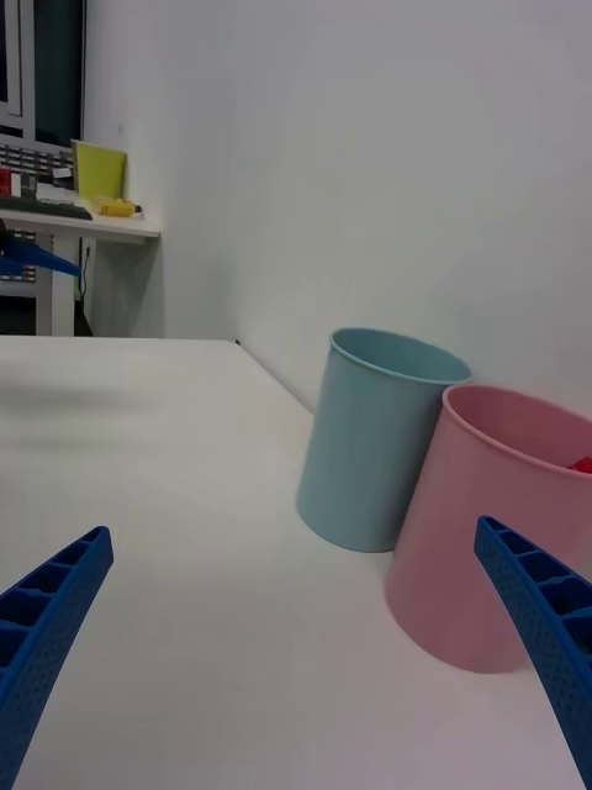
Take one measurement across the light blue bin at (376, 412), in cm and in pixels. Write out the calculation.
True size ≈ 26.5 cm
Opposite edges: (319, 535), (409, 338)
Apparent size = √((409 - 319)² + (535 - 338)²) = 217 px
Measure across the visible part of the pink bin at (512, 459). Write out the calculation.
True size ≈ 26.7 cm
Opposite edges: (457, 666), (539, 400)
Apparent size = √((539 - 457)² + (666 - 400)²) = 278 px
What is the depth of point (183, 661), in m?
0.40
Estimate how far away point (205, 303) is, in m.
1.33
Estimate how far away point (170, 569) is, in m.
0.48
